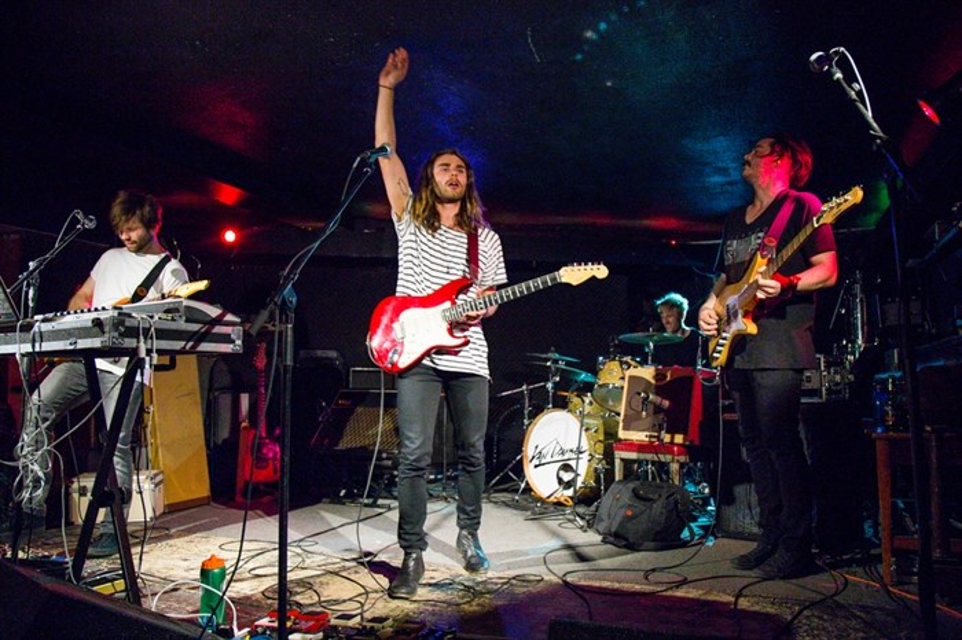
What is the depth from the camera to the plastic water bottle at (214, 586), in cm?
274.6
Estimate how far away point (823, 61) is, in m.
2.504
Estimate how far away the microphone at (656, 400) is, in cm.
570.9
